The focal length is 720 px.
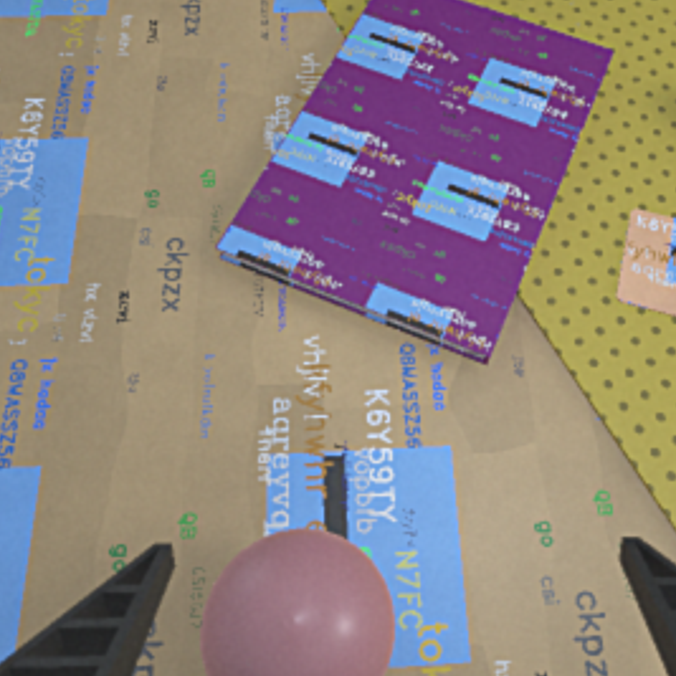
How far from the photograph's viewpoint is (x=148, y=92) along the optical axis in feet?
1.29

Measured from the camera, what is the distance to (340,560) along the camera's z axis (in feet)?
0.77

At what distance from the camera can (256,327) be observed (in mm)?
332

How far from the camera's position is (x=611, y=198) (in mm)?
349

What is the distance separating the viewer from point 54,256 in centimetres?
35.2

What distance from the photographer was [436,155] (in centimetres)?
35.2

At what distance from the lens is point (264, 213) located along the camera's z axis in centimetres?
34.2

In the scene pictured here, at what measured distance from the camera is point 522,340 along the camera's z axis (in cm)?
32.3
